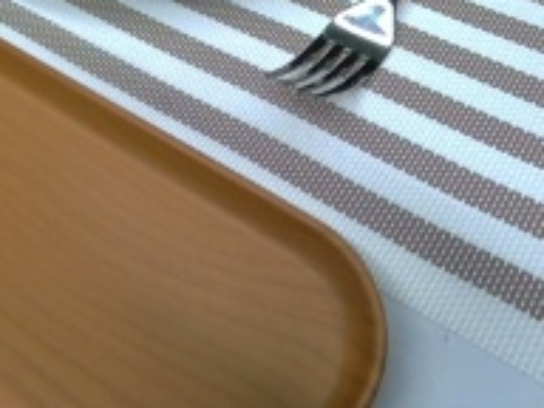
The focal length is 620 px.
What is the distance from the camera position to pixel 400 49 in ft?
0.705

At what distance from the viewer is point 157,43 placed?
21.5 centimetres

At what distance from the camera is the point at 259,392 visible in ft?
0.502

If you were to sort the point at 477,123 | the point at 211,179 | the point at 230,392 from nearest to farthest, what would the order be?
1. the point at 230,392
2. the point at 211,179
3. the point at 477,123

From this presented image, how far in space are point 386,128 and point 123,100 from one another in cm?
8.7

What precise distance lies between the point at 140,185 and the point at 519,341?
4.29 inches

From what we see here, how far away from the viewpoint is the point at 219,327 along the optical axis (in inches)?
6.33

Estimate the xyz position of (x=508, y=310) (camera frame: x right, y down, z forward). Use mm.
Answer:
(60, 27, 169)

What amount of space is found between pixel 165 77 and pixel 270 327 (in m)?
0.095

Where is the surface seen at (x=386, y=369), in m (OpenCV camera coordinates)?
(0.028, 0.041, 0.161)

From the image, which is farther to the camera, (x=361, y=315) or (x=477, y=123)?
(x=477, y=123)

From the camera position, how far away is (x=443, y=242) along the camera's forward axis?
0.179m

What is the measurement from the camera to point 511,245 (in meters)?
0.179

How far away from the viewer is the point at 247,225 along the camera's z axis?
0.174 metres

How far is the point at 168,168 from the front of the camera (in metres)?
0.181

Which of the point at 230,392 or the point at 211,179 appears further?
the point at 211,179

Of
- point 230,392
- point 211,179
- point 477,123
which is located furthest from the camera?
point 477,123

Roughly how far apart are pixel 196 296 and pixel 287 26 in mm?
107

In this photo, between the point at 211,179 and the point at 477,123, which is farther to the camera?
the point at 477,123

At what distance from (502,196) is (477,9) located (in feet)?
0.256

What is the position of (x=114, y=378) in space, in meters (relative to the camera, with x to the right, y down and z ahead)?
(-0.040, 0.043, 0.154)

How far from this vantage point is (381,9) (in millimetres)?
221

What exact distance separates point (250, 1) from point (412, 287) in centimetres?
12.1
